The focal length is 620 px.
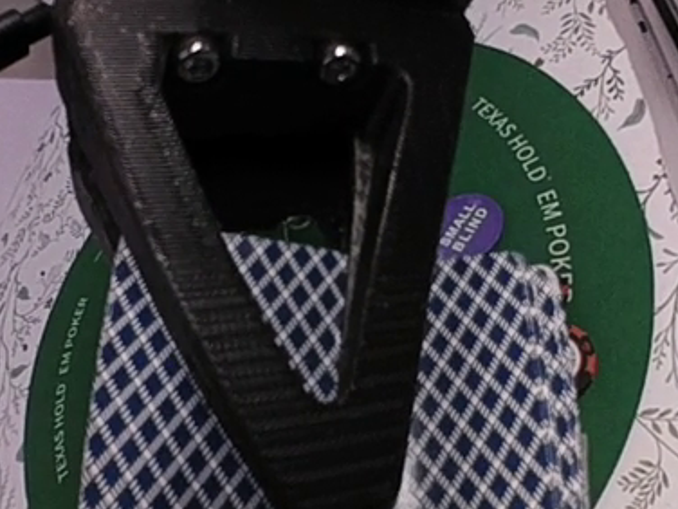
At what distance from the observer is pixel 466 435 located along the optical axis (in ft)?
0.243

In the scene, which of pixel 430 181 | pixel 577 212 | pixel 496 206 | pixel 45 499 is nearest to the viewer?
pixel 430 181

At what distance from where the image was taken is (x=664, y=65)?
34.8cm

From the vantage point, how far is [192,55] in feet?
0.264

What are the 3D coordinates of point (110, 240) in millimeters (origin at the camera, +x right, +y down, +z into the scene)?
(-39, -2, 99)

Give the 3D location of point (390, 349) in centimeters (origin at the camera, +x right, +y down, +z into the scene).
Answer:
(0.7, 1.2, 8.0)

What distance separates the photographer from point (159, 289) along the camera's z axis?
7.6cm

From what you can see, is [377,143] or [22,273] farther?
[22,273]

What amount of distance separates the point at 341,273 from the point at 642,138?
29.4cm

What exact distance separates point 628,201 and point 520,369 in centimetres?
25.9

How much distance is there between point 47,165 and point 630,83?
25.74 inches

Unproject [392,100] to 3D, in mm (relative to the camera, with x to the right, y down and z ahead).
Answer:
(8, -24, 93)

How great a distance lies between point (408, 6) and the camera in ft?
0.308

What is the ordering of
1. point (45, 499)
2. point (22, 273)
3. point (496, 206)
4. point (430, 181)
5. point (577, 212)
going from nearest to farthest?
point (430, 181), point (577, 212), point (496, 206), point (45, 499), point (22, 273)

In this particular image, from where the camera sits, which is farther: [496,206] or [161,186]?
[496,206]

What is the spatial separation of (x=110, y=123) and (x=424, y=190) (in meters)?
0.045

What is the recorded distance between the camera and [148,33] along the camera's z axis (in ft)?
0.258

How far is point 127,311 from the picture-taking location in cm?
8.0

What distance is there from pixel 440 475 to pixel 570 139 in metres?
0.309

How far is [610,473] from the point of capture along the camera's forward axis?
23.7 cm

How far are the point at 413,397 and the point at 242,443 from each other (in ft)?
0.074

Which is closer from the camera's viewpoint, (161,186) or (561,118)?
(161,186)

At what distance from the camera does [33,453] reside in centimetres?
43.1
